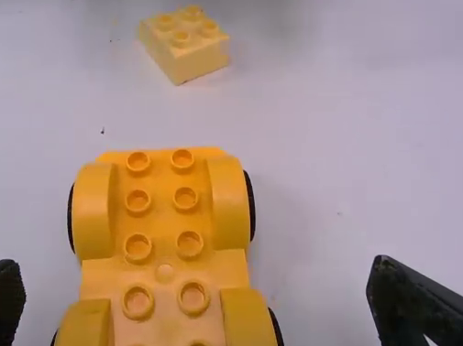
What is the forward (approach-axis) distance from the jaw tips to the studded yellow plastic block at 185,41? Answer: around 4.5 inches
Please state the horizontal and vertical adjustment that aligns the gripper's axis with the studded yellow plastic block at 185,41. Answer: 0.2 inches to the left, then 1.6 inches up
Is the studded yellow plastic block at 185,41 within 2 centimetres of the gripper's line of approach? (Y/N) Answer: N
